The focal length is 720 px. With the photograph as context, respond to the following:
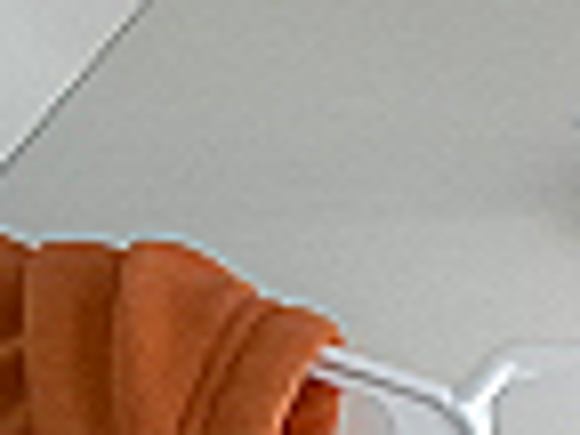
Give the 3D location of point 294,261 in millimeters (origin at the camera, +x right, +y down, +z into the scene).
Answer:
(2, 21, 338)

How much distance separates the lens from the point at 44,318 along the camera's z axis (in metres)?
0.221

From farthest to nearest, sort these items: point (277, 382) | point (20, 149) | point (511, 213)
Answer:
point (20, 149) > point (511, 213) > point (277, 382)

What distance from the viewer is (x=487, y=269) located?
0.314 m

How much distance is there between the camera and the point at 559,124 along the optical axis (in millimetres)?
320

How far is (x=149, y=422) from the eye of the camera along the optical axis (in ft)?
0.635

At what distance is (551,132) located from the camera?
320 mm

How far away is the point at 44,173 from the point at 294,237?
14.0cm

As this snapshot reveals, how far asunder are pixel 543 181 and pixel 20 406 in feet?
0.750

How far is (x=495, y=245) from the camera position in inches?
12.40

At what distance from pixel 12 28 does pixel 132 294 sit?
0.189 meters

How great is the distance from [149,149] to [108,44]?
0.208 ft

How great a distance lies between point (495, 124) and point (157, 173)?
166 mm

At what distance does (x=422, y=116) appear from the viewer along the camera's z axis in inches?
13.29

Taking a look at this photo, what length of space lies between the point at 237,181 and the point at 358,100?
70 millimetres

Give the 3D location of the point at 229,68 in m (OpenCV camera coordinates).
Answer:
(-0.030, -0.074, 0.370)

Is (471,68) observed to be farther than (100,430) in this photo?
Yes

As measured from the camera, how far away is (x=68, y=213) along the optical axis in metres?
0.376

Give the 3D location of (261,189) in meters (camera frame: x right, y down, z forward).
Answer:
(-0.013, -0.013, 0.351)

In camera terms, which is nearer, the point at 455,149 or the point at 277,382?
the point at 277,382

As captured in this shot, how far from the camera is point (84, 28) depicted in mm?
377

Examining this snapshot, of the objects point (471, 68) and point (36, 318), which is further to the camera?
point (471, 68)

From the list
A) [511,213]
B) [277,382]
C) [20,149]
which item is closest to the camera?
[277,382]
